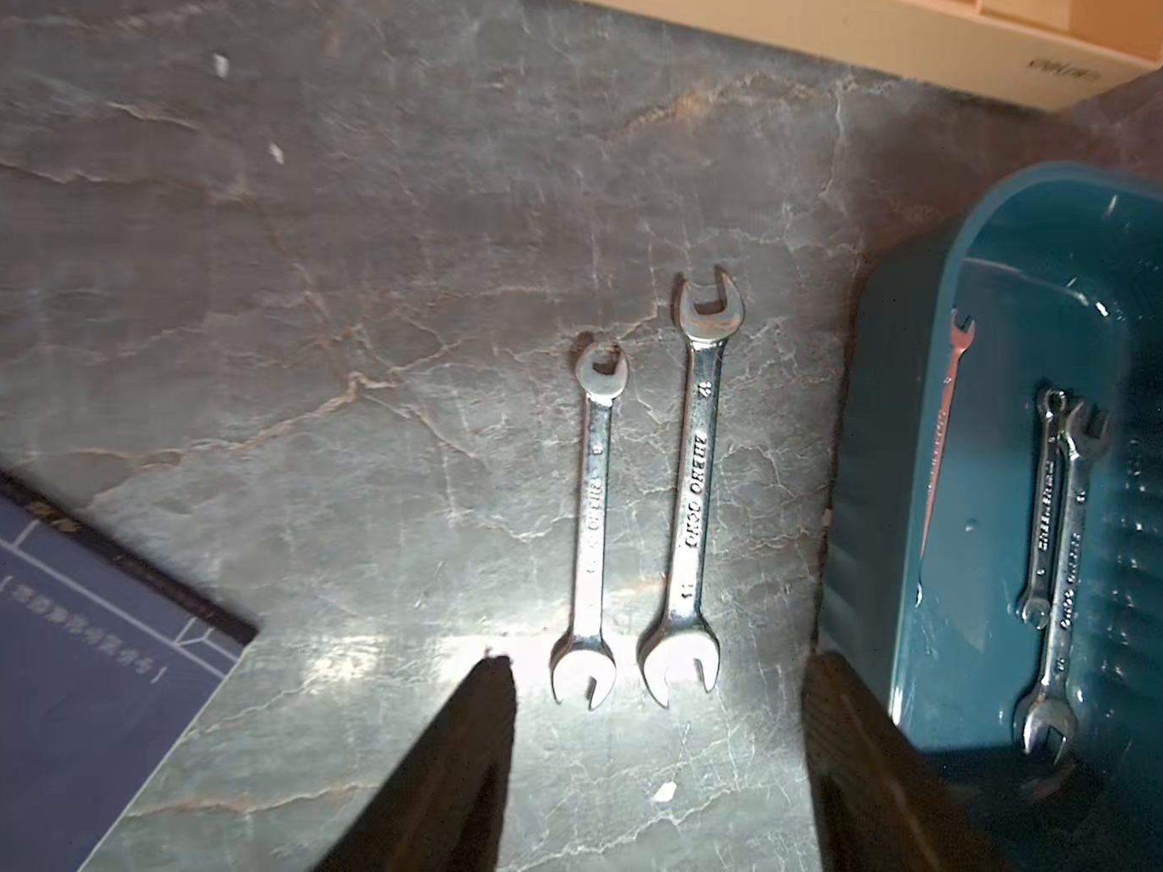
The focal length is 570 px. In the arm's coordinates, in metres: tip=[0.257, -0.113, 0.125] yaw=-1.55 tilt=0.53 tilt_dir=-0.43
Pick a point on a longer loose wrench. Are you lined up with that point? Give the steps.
Longer loose wrench: pixel (693, 496)
Where the gripper would land: (580, 509)
Error right in the image ≈ 0.042 m
Error up in the image ≈ 0.003 m
Image right, in the arm's axes = (cos(yaw), sin(yaw)) = (cos(-1.55), sin(-1.55)) = (0.021, -1.000)
Image up, in the arm's axes = (-sin(yaw), cos(yaw)) = (1.000, 0.021)
Move = error right × image right + error up × image up = 0.042 × (0.021, -1.000) + 0.003 × (1.000, 0.021) = (0.004, -0.042) m
Target = tip + move = (0.257, -0.113) + (0.004, -0.042) = (0.261, -0.155) m
Length of the move = √(0.004² + (-0.042)²) = 0.042 m
Lined up (within 0.02 m)? 0.042 ≥ 0.02, so no
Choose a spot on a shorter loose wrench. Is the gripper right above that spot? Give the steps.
Shorter loose wrench: pixel (594, 524)
Where the gripper would land: (580, 509)
Error right in the image ≈ 0.005 m
Error up in the image ≈ -0.005 m
Image right, in the arm's axes = (cos(yaw), sin(yaw)) = (cos(-1.55), sin(-1.55)) = (0.021, -1.000)
Image up, in the arm's axes = (-sin(yaw), cos(yaw)) = (1.000, 0.021)
Move = error right × image right + error up × image up = 0.005 × (0.021, -1.000) + (-0.005) × (1.000, 0.021) = (-0.005, -0.005) m
Target = tip + move = (0.257, -0.113) + (-0.005, -0.005) = (0.252, -0.118) m
Length of the move = √((-0.005)² + (-0.005)²) = 0.007 m
Lined up (within 0.02 m)? 0.007 < 0.02, so yes
